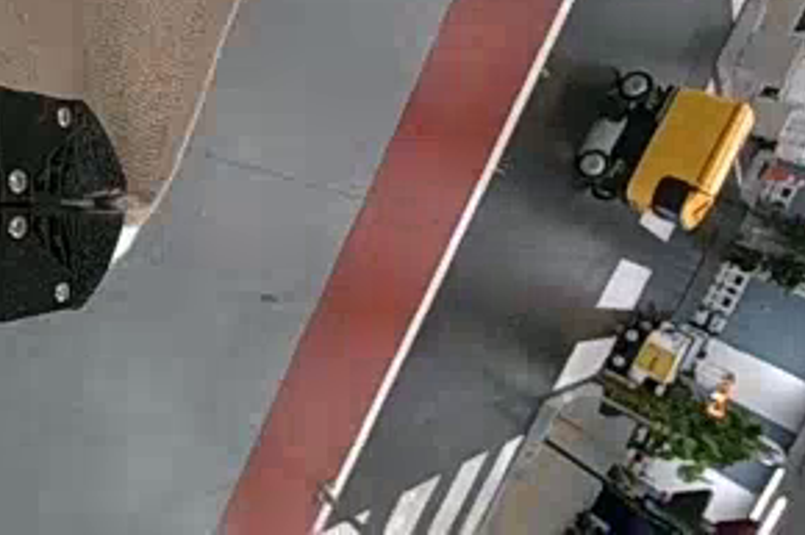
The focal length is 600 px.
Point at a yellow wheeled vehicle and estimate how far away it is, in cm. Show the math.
Pixel: (656, 153)
Edge pixels: (640, 208), (685, 88)
Size in pixels = sqrt((685 - 640)^2 + (208 - 88)^2) = 128 px
Physical size: about 73.9 cm
Distance = focal length * physical size / size in pixels = 600 * 73.9 / 128 = 346.4 cm
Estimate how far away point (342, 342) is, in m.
2.549
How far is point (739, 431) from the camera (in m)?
7.881
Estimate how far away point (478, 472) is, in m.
5.162
